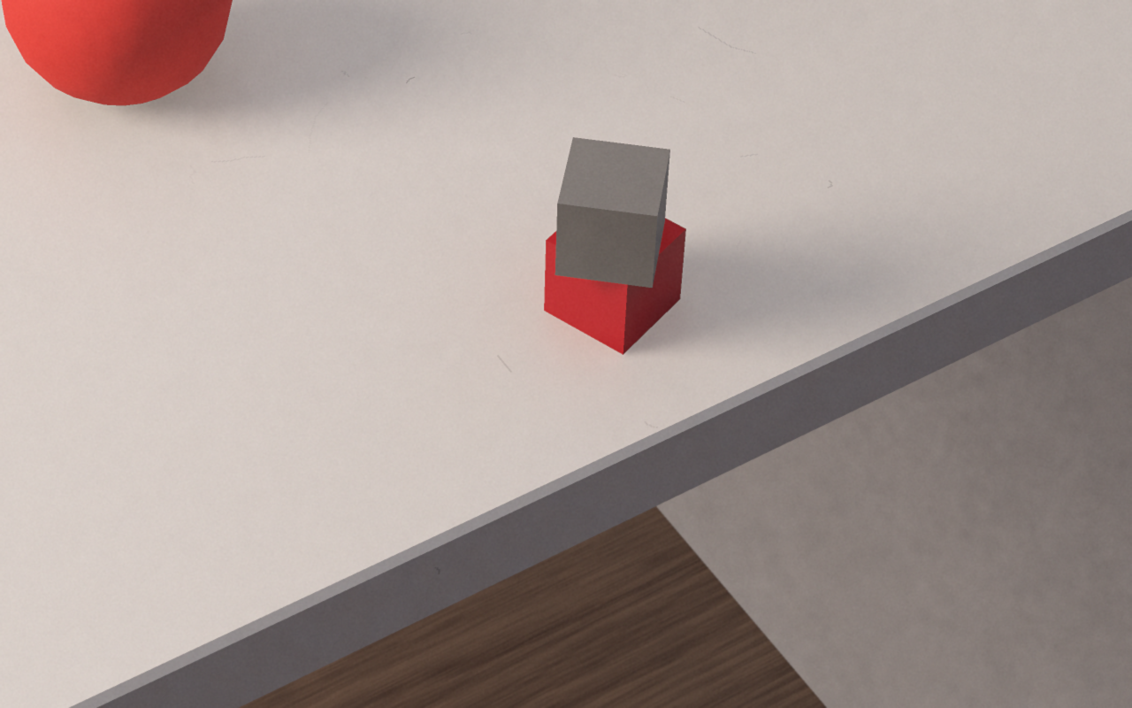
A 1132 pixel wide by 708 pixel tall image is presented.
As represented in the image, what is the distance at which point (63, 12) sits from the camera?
0.673 m

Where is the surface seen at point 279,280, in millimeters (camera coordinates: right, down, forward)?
(-78, -20, 666)

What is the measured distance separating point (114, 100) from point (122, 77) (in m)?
0.013

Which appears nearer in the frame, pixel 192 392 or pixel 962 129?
pixel 192 392

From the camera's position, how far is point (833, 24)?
0.748m

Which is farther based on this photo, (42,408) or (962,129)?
(962,129)

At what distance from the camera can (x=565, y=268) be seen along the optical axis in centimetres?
63.0

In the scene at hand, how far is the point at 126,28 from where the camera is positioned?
674 millimetres

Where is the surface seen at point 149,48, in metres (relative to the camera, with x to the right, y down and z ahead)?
(-0.116, -0.085, 0.679)

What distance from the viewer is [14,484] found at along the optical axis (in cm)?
61.4

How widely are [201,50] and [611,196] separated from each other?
0.145 metres

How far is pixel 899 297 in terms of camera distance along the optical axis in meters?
0.668

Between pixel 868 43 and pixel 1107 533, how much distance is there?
0.520m

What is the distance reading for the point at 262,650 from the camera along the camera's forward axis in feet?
1.946

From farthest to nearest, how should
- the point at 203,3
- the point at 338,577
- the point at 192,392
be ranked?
1. the point at 203,3
2. the point at 192,392
3. the point at 338,577

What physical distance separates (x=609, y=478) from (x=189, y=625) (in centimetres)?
11.6

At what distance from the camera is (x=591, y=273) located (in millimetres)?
630
